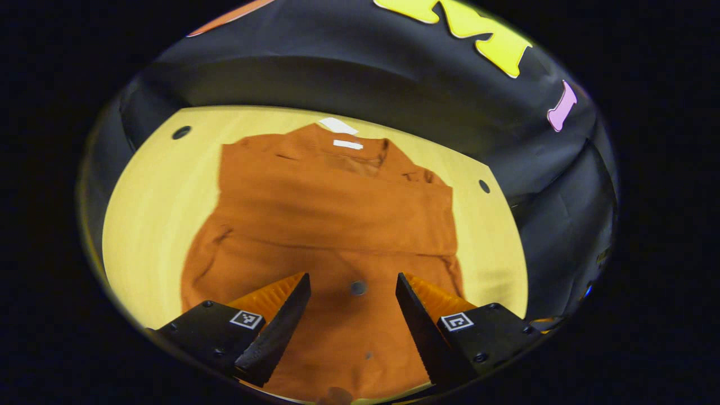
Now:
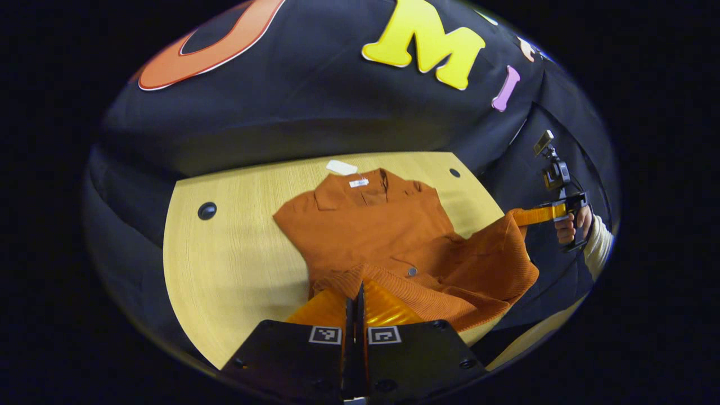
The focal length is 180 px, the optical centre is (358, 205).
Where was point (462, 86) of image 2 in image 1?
[512, 73]
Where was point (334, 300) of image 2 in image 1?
on the gripper
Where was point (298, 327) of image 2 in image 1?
on the gripper
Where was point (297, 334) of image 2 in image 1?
on the gripper
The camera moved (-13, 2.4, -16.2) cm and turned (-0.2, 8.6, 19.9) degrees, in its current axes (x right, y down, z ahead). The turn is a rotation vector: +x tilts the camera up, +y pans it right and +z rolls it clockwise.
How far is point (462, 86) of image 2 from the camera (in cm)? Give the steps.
Same point in image 1: (512, 73)
Lens distortion: too large to triangulate
Depth by eye ~ 32.7 cm
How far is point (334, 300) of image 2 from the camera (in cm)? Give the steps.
Same point in image 1: it moves with the camera, so can't triangulate
Depth by eye ~ 10.1 cm
